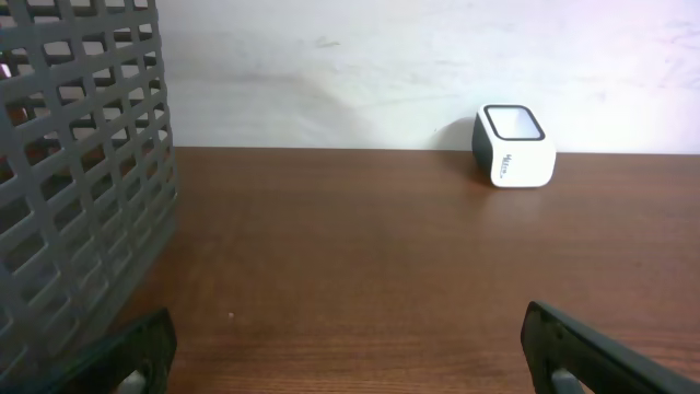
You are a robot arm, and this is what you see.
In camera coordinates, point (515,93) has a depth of 58 centimetres.
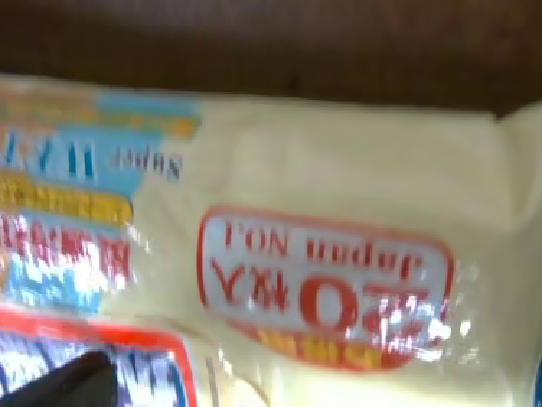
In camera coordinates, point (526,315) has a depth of 7 centimetres.
